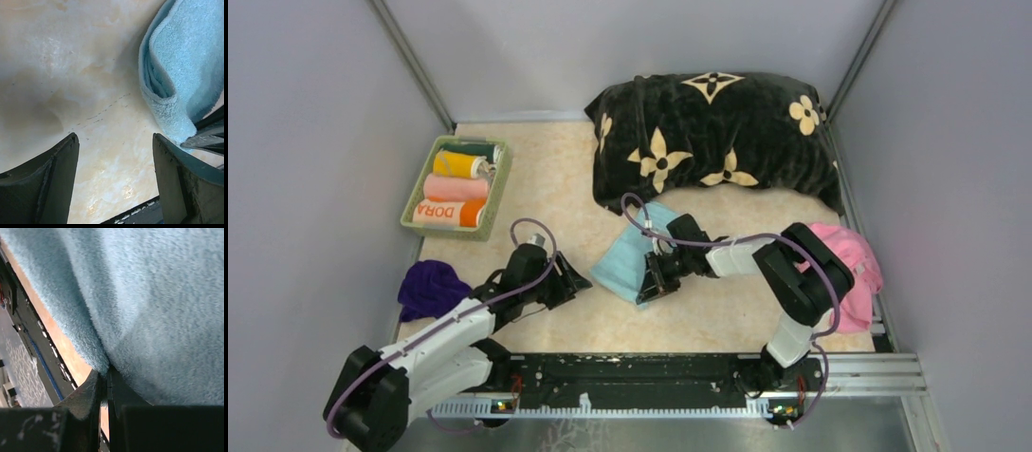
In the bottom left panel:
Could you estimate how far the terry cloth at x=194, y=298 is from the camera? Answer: Roughly 8.6 cm
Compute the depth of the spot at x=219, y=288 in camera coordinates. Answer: Roughly 7.8 cm
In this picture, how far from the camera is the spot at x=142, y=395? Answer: Roughly 12.7 cm
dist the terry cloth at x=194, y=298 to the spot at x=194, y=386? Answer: Roughly 4.3 cm
